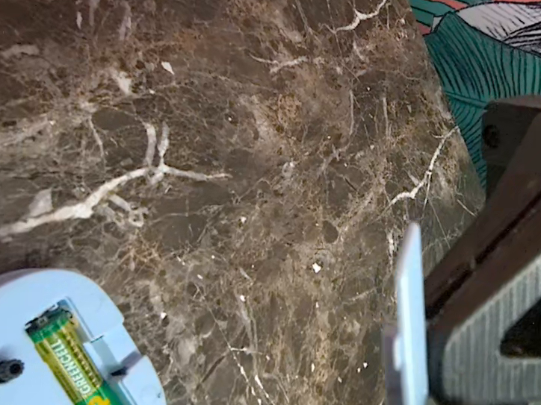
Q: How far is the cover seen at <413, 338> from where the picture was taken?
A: 8.3 cm
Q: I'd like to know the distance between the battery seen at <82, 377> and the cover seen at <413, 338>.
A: 16.8 cm
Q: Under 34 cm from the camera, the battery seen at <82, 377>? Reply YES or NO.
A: YES
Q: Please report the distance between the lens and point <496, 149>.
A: 15.0 cm
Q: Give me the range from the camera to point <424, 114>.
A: 53.3 cm
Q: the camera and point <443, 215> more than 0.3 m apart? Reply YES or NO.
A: YES
